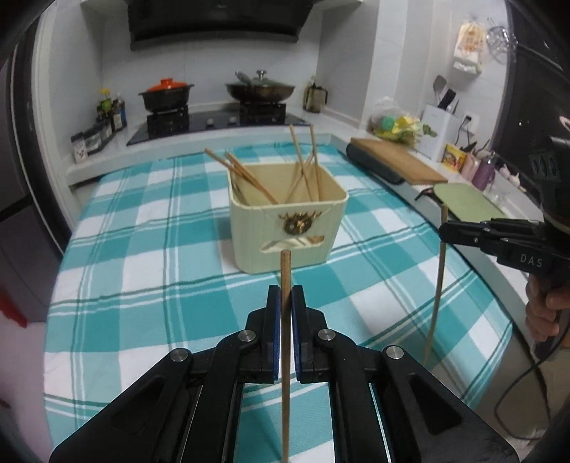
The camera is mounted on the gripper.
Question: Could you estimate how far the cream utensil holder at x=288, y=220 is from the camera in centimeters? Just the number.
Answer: 27.4

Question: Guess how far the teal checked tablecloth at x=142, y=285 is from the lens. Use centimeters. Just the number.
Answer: 28.7

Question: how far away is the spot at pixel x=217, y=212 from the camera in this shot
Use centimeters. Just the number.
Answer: 43.6

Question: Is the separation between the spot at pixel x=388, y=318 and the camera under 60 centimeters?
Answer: yes

